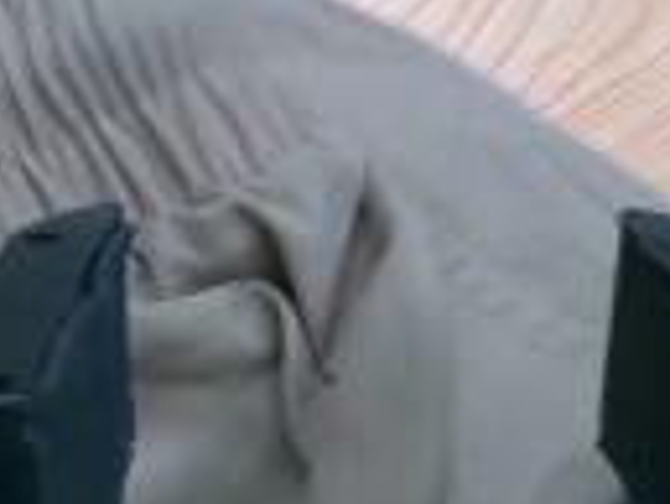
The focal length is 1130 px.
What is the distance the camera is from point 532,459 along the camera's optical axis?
0.558 ft

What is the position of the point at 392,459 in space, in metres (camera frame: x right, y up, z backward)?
(0.008, -0.030, -0.164)

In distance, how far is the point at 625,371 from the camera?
0.337 ft

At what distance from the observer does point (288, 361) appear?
0.17 m

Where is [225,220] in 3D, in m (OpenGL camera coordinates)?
(-0.018, 0.005, -0.177)

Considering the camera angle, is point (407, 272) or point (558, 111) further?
point (558, 111)

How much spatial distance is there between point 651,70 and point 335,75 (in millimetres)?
63

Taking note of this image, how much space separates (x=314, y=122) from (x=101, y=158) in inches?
1.50

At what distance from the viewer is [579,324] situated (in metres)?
0.18

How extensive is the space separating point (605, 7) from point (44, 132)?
11.4 cm

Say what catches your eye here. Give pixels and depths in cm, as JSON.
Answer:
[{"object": "trousers", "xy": [303, 288], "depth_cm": 17.5}]

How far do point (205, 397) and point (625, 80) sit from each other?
0.343 ft

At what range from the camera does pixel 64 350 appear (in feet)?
0.26

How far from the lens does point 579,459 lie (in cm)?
17.1

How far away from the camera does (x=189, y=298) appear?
170 millimetres

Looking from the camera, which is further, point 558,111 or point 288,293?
point 558,111

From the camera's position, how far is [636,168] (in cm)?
20.5
